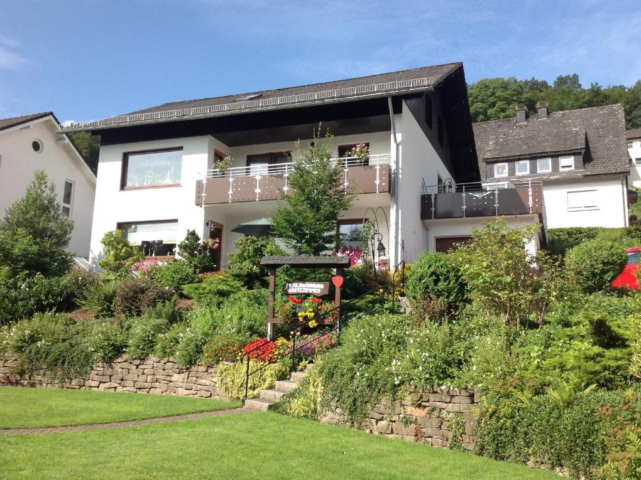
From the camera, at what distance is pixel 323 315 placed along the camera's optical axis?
1161cm

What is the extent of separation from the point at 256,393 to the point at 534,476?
5059 mm

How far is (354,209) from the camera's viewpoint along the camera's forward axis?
62.6 feet

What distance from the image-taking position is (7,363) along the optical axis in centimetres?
1241

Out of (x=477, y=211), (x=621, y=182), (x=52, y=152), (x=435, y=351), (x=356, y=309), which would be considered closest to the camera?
(x=435, y=351)

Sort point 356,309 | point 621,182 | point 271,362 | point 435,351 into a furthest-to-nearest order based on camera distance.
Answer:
point 621,182, point 356,309, point 271,362, point 435,351

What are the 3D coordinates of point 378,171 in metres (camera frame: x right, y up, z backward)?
(1.78, 2.10, -17.16)

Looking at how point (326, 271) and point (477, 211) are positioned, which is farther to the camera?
point (477, 211)

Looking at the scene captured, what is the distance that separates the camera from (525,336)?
8851 millimetres

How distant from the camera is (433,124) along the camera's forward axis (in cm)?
2281

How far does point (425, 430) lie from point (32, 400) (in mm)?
7063

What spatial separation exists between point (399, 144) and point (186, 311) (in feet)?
28.7

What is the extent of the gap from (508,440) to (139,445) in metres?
4.67

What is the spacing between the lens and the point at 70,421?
8.50 metres

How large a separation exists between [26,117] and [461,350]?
74.9 ft

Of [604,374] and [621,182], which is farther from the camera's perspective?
[621,182]

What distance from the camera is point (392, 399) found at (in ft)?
27.2

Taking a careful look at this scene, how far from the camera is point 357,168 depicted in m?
17.5

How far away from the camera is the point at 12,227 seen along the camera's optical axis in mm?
17844

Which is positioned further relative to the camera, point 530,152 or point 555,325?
point 530,152

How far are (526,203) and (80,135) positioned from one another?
33436 millimetres

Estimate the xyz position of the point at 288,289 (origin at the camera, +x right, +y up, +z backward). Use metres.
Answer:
(-0.67, -1.03, -11.62)

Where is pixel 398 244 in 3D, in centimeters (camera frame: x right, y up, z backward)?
(244, -14, -1742)
